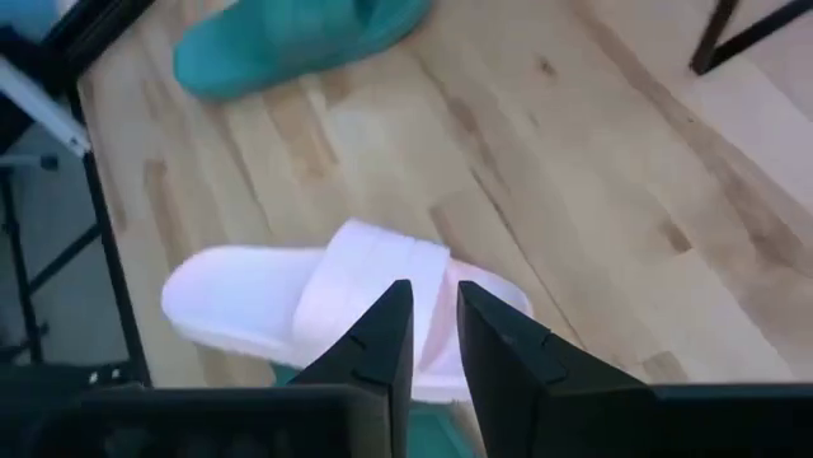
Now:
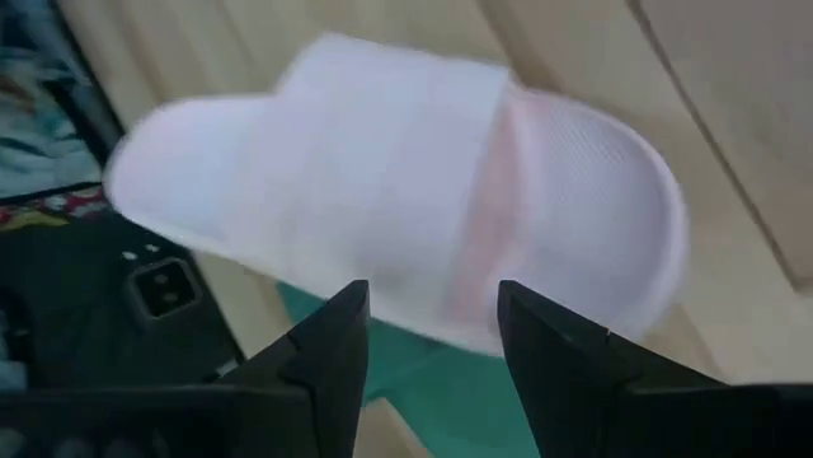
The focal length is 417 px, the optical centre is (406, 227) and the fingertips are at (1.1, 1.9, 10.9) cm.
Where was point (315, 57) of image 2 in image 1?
[351, 229]
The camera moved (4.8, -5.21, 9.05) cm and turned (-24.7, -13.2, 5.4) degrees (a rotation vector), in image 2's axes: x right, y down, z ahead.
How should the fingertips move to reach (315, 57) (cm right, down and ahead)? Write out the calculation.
Same point in image 1: (351, 229)
Lens distortion: small
With the camera's turn undone = (351, 229) rotated by (24.7, 13.2, -5.4) degrees = (440, 39)
Disparity in x = 440 - 315 = 125 px
Pixels from centre = 440 - 406 = 34 px
Depth = (focal length * move right - pixels from centre * move ahead) / disparity = (417 * 4.8 - 34 * 9.05) / 125 = (2001.6 - 307.7) / 125 = 1693.9 / 125 = 13.6 cm
Right of the camera = (x - centre x) * depth / focal length = (315 - 406) * 13.6 / 417 = -3.0 cm
Down from the camera = (y - centre y) * depth / focal length = (57 - 227) * 13.6 / 417 = -5.5 cm
From the fingertips = (right, down, depth) - fingertips = (-3.0, -5.5, 13.6) - (1.1, 1.9, 10.9) = (-4.1, -7.4, 2.7) cm
If I closed now, would that point be between the fingertips? no
